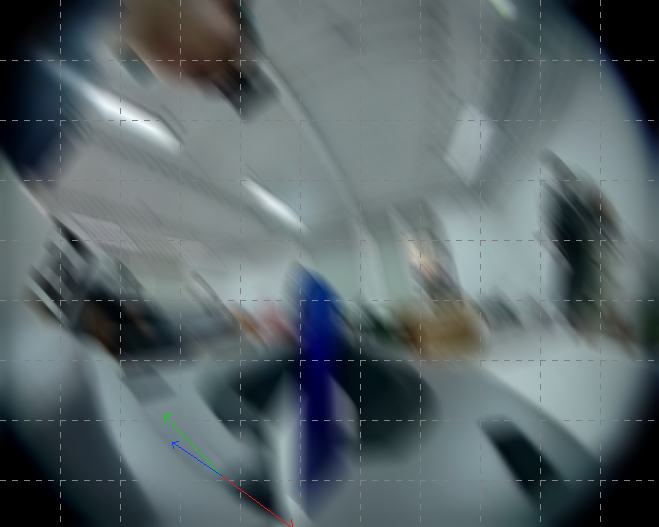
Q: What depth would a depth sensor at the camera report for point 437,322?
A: 1.6 m from the camera.
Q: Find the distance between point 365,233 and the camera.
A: 3.5 m.
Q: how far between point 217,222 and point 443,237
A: About 4.8 m.
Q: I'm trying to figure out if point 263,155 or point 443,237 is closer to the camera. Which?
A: Point 263,155, I think.
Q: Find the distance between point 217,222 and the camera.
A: The depth is 3.0 m.
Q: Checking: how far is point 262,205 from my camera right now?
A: 2.7 m.
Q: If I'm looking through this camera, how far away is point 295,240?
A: 4.1 m.
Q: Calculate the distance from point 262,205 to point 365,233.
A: Roughly 2.3 m in a straight line.
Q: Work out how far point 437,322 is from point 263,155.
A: Just about 3.1 m.
